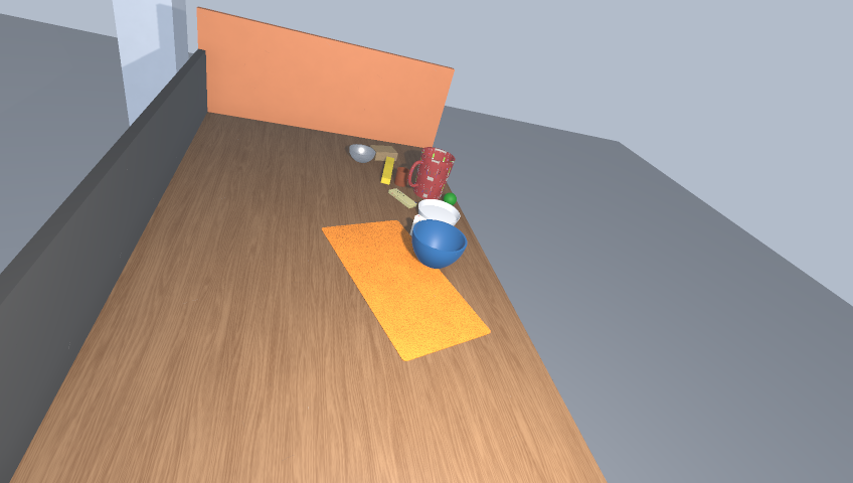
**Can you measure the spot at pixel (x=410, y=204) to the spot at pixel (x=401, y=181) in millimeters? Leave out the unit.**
120

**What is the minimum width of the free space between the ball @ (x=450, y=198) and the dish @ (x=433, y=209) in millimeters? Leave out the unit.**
14

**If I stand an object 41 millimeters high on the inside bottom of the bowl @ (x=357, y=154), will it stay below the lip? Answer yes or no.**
No.

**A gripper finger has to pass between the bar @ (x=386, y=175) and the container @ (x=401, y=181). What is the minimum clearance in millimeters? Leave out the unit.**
12

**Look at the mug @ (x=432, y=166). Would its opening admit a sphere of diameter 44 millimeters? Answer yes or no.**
Yes.

